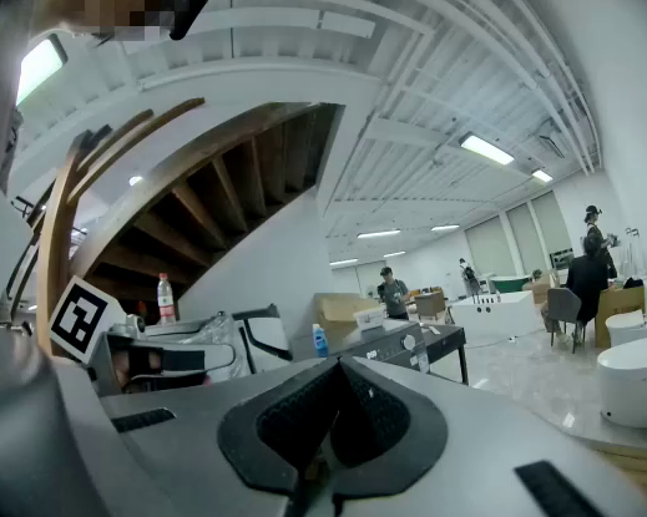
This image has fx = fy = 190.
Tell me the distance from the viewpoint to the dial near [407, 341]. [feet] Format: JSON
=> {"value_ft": 2.4}
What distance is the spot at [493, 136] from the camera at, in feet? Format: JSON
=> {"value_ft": 5.4}
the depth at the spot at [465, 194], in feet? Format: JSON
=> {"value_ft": 11.3}
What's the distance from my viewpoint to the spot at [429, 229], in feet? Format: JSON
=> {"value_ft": 15.7}
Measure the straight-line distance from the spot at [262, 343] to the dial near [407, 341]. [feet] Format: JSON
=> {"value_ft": 3.7}
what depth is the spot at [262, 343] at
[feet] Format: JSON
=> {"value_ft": 4.6}
